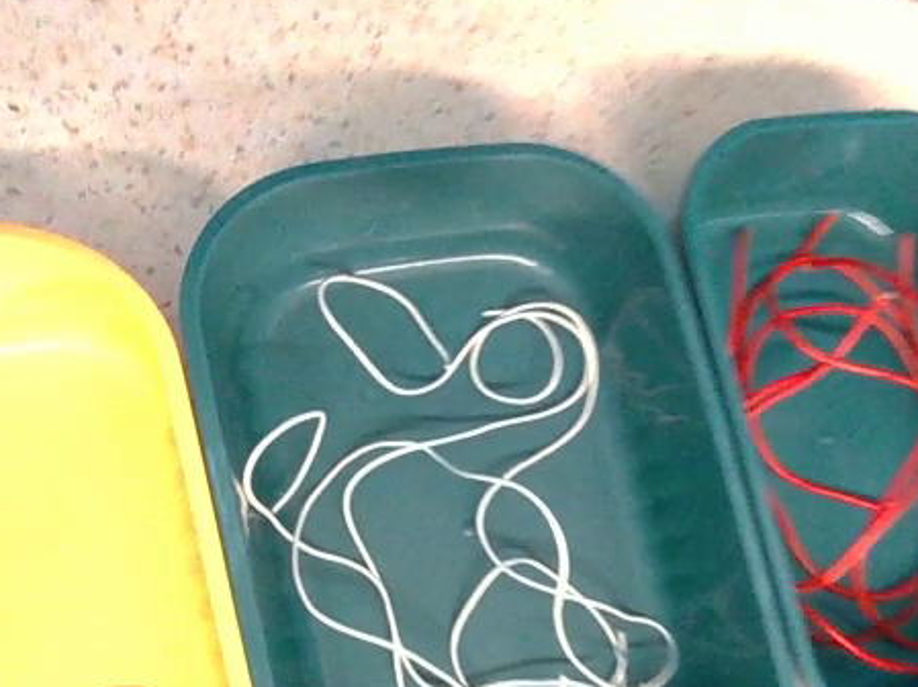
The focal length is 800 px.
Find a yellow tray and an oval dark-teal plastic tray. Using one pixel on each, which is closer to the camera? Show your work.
Yellow tray: at (62, 569), depth ~ 26.5 cm
Oval dark-teal plastic tray: at (497, 225), depth ~ 31.0 cm
Comparison: 26.5 < 31.0
Closer to the camera: yellow tray
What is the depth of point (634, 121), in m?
0.37
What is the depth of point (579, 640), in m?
0.31
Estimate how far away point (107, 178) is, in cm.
29.7
